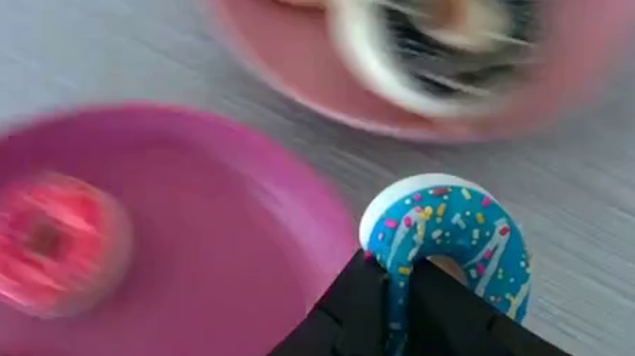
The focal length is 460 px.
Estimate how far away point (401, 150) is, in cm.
21.8
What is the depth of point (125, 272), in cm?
18.6
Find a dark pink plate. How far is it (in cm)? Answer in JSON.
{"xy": [245, 246], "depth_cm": 19.4}
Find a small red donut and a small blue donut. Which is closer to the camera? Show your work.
Small red donut: pixel (47, 238), depth ≈ 17.0 cm
Small blue donut: pixel (432, 216), depth ≈ 9.5 cm
Comparison: 9.5 < 17.0
Closer to the camera: small blue donut
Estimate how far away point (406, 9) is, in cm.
17.8
